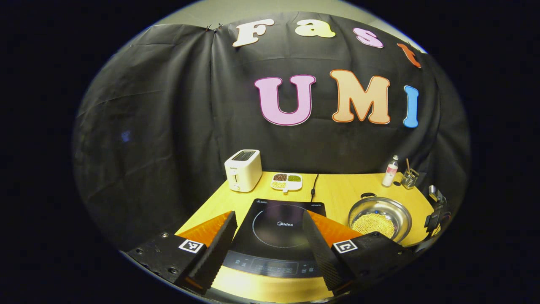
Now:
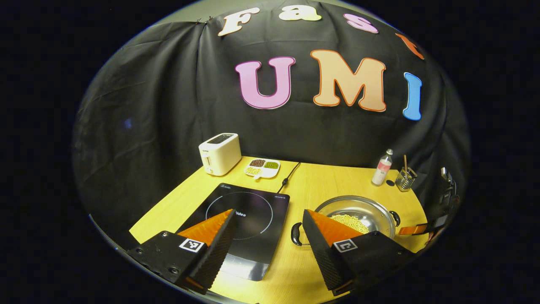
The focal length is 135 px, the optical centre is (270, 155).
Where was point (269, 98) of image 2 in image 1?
[290, 115]
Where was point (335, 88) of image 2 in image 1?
[350, 105]
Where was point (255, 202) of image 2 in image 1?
[295, 212]
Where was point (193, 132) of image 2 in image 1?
[210, 148]
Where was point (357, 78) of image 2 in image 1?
[367, 96]
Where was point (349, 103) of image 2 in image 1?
[361, 118]
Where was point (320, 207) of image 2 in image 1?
[352, 209]
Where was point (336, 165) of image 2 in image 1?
[349, 174]
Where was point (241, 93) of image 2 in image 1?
[261, 109]
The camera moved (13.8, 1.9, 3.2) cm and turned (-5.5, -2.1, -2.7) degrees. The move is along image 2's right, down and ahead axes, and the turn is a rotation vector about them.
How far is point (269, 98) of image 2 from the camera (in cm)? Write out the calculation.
In image 1: (290, 115)
Lens distortion: too large to triangulate
Depth: about 57.2 cm
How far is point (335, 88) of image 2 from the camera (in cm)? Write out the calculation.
In image 1: (350, 105)
Lens distortion: too large to triangulate
Depth: about 44.5 cm
